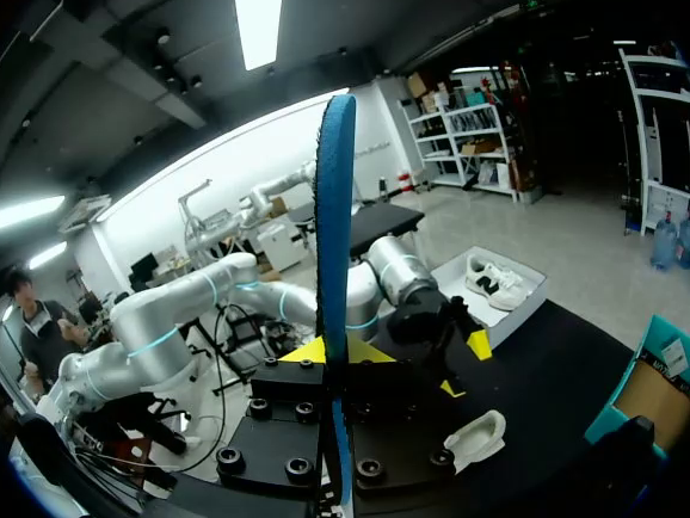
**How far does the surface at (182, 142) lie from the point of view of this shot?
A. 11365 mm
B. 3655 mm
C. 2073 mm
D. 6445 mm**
B. 3655 mm

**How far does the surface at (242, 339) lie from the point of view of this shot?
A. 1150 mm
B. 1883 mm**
B. 1883 mm

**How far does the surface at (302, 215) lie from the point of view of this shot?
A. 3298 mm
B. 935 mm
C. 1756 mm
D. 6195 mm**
A. 3298 mm

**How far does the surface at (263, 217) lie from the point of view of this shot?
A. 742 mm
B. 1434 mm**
B. 1434 mm

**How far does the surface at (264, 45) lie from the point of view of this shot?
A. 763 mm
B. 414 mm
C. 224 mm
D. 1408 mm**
D. 1408 mm

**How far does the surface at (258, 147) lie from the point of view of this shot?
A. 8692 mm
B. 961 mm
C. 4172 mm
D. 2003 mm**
C. 4172 mm

